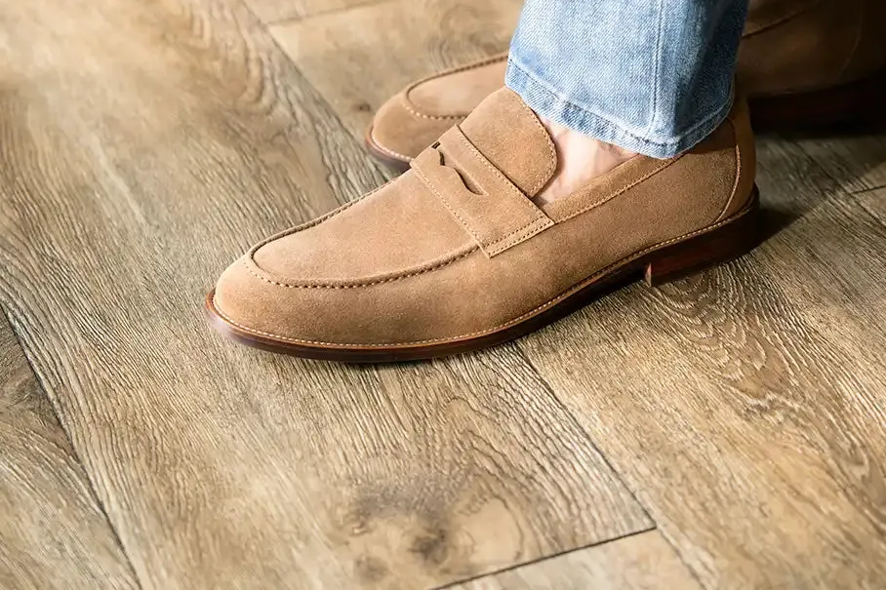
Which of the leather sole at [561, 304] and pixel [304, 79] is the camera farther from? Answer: pixel [304, 79]
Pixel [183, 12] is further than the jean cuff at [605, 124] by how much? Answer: 0.31 m
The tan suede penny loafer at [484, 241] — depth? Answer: 1.20 m
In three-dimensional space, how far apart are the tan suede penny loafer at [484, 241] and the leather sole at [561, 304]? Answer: 0.05 m
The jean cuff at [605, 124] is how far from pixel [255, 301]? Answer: 0.19 m
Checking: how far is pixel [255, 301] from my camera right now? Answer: 1.19 m
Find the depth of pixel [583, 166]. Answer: 1.21 m
